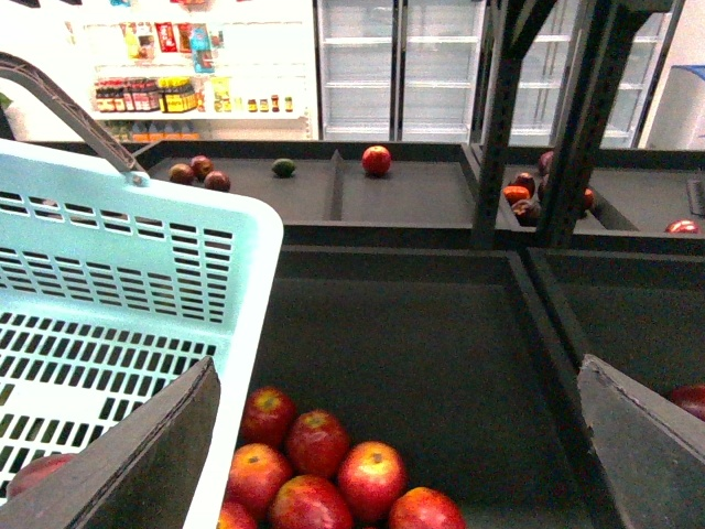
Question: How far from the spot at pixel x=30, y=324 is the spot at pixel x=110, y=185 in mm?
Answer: 222

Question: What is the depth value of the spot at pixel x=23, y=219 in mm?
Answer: 390

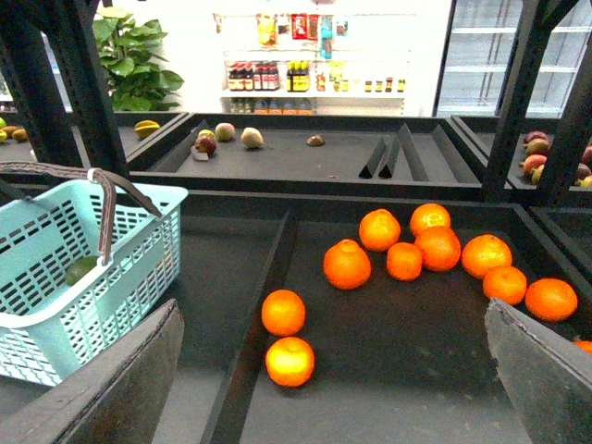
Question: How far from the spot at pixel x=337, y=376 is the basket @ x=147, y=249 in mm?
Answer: 378

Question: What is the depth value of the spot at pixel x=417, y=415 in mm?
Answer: 524

